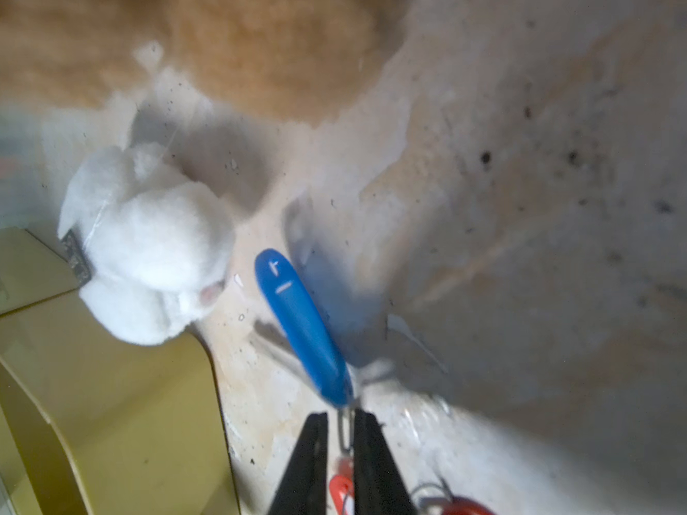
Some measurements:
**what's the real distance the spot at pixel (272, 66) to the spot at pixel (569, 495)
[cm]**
Straight-line distance, the spot at pixel (272, 66) to the spot at pixel (569, 495): 10.8cm.

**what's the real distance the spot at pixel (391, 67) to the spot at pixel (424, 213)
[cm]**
Straight-line distance, the spot at pixel (391, 67) to the spot at pixel (424, 213): 3.2cm.

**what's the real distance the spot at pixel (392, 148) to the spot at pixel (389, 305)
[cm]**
Straight-line distance, the spot at pixel (392, 148) to the spot at pixel (389, 305): 4.0cm.

